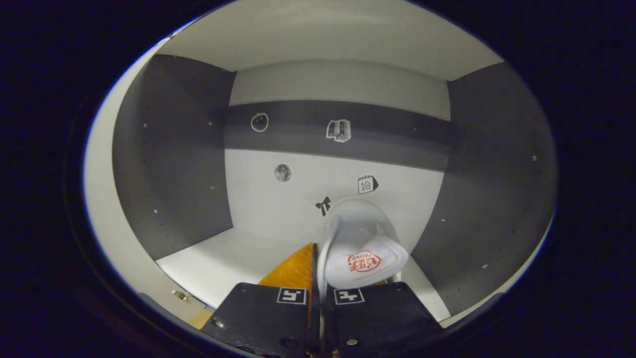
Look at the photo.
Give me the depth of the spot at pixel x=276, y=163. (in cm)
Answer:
31.8 centimetres
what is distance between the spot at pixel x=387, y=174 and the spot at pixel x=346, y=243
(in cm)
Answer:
20.4 centimetres
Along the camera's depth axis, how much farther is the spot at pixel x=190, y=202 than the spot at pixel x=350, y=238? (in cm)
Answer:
10.4 centimetres
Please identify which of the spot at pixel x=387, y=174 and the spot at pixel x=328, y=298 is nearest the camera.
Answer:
the spot at pixel x=328, y=298
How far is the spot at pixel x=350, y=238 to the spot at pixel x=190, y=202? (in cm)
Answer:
30.4 centimetres
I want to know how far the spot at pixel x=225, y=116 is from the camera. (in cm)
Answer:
29.4 centimetres
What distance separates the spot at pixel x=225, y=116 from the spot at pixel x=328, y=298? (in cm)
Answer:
40.3 centimetres
